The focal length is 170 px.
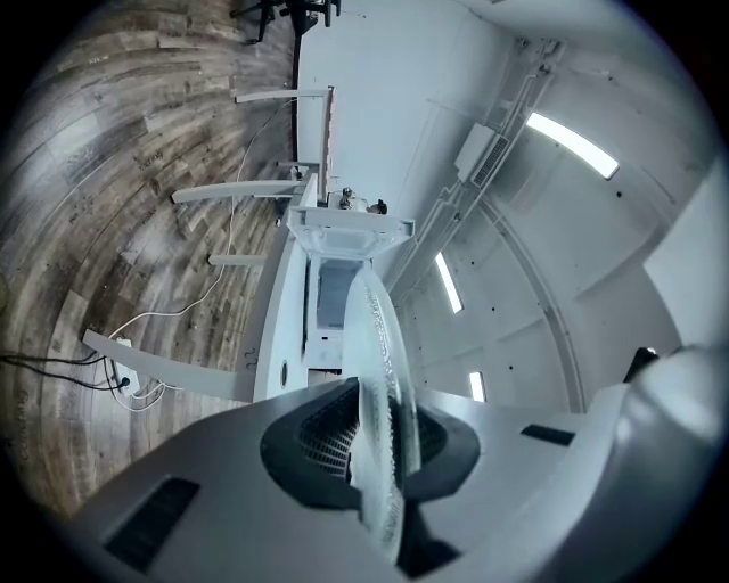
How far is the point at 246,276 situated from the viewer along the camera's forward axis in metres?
1.338

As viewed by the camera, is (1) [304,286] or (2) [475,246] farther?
(2) [475,246]

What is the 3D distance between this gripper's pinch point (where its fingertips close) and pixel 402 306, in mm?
5774

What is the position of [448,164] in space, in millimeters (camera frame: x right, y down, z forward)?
(1561, -2394, 2613)

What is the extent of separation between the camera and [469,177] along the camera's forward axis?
2.296 m

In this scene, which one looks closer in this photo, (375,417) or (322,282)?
(375,417)

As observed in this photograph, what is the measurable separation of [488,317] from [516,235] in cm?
147.3

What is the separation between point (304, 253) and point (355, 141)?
2.927 metres

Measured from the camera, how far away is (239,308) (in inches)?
49.16

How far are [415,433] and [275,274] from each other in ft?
1.214

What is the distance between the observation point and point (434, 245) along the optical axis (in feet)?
11.893

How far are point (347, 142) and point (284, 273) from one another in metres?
3.130

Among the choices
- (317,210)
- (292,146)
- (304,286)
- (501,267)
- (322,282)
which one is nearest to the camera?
(317,210)

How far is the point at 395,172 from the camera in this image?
110.32 inches

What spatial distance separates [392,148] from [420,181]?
2.867 ft

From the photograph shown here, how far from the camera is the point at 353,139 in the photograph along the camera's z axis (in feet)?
7.444

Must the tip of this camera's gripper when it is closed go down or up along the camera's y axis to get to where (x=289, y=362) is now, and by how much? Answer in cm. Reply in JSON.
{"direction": "down", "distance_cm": 12.7}

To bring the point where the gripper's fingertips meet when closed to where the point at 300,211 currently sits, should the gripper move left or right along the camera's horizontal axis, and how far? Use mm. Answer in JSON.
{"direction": "left", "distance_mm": 124}

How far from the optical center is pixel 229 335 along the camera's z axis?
108.9 centimetres

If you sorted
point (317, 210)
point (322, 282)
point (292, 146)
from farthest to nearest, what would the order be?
point (292, 146), point (322, 282), point (317, 210)

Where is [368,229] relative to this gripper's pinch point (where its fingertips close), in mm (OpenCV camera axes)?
(-3, -165, 189)

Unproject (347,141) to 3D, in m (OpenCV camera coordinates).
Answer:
(-0.289, -2.474, 2.293)

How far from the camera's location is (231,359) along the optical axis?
1093mm

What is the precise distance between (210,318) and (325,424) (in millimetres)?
1263

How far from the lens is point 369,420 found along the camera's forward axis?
95 millimetres

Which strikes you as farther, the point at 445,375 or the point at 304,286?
the point at 445,375

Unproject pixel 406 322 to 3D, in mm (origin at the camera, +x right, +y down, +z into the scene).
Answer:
(1328, 1046, 5467)
